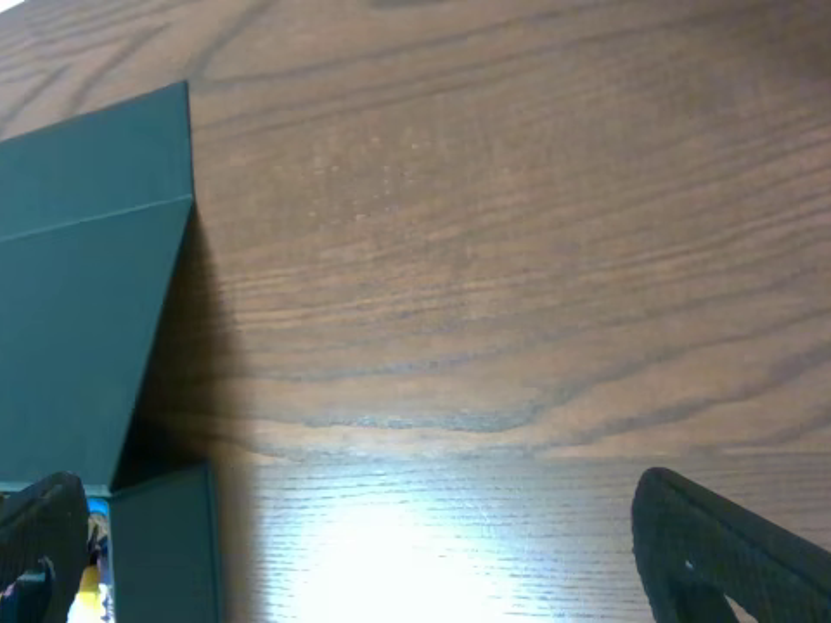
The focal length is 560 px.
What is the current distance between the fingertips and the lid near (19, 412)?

roughly 302 mm

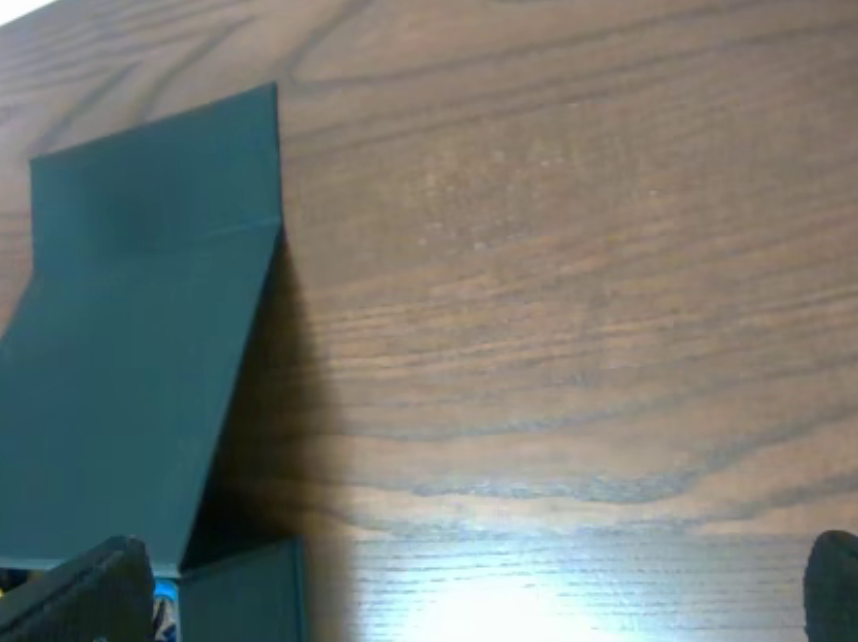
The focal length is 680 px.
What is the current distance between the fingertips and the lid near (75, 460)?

roughly 307 mm

